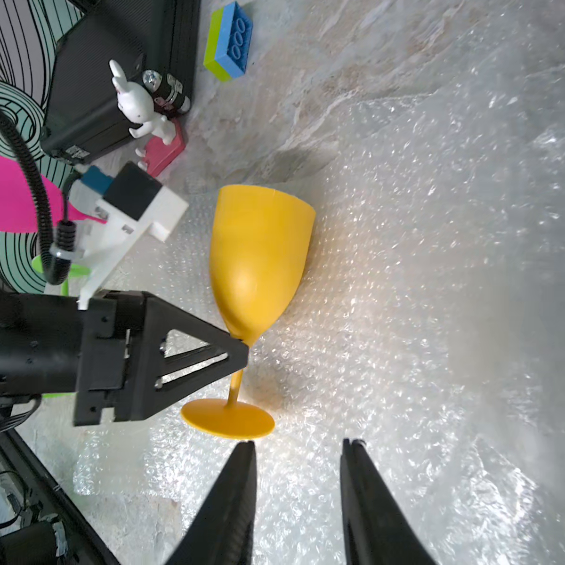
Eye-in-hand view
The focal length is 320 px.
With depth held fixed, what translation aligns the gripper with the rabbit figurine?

18.2 cm left, 9.9 cm up

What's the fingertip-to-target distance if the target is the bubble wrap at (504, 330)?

about 17.0 cm

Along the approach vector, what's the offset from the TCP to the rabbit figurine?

about 34.5 cm

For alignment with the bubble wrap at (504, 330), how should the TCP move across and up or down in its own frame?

13.3 cm right, 2.7 cm down

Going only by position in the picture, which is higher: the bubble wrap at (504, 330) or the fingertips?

the bubble wrap at (504, 330)

